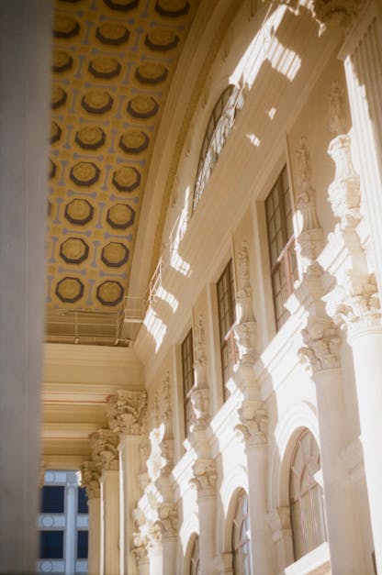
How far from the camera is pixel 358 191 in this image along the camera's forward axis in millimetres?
10336

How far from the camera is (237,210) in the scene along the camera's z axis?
14820mm

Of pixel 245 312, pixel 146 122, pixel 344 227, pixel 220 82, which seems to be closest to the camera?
pixel 344 227

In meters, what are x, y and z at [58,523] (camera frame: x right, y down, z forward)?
(-4.98, 8.85, 36.03)

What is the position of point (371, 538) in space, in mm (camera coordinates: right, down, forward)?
(1842, 2569, 9805)

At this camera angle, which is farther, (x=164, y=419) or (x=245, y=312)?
(x=164, y=419)

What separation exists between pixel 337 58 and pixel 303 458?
490 centimetres

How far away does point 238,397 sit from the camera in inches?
544

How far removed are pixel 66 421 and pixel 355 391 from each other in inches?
529

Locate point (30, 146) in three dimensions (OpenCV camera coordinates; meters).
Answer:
(-0.57, -0.50, 3.42)

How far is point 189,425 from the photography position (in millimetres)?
17047

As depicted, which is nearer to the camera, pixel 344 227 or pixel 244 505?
pixel 344 227

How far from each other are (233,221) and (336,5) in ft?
17.1

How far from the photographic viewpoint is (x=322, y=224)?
11445 mm

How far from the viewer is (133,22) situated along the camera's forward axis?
1817cm

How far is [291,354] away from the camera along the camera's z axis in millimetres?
12195

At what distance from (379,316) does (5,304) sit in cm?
684

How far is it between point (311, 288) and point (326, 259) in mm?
399

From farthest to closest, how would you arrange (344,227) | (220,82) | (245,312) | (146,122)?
1. (146,122)
2. (220,82)
3. (245,312)
4. (344,227)

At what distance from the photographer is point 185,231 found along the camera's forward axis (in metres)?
16.3

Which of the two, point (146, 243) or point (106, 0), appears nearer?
point (106, 0)

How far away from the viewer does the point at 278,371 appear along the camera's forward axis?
498 inches

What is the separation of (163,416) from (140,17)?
24.9 ft
